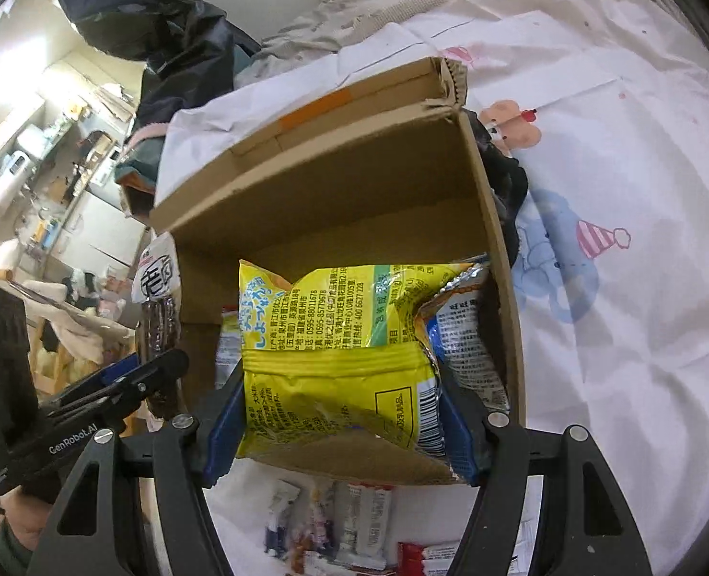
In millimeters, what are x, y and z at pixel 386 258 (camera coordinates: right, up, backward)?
(27, 24, -242)

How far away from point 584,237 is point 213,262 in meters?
0.366

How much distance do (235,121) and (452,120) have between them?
21.87 inches

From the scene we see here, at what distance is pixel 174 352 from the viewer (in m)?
0.158

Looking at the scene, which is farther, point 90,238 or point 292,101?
point 90,238

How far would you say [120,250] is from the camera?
1990 mm

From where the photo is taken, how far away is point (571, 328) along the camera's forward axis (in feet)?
0.578

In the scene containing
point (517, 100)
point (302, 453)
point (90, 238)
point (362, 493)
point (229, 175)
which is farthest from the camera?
point (90, 238)

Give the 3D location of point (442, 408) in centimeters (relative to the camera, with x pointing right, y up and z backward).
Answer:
(2.7, -3.7, -8.3)

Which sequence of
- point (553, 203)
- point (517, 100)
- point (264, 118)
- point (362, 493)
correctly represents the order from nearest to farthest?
point (362, 493) < point (553, 203) < point (517, 100) < point (264, 118)

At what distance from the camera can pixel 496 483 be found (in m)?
0.050

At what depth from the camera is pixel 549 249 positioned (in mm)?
207

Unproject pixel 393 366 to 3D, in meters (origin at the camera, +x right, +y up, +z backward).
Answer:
(0.011, -0.023, -0.082)

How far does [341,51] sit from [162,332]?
76.8 centimetres

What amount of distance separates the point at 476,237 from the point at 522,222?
0.063 metres

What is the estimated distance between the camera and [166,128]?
0.470 meters

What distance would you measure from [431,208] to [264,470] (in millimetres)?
290

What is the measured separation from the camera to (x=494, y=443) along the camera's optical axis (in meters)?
0.065

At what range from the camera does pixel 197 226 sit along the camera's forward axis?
229 millimetres

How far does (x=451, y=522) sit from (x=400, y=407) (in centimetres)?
16.7

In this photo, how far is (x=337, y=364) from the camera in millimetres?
85

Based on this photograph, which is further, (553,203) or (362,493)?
(553,203)

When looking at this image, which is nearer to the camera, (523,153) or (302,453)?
(302,453)
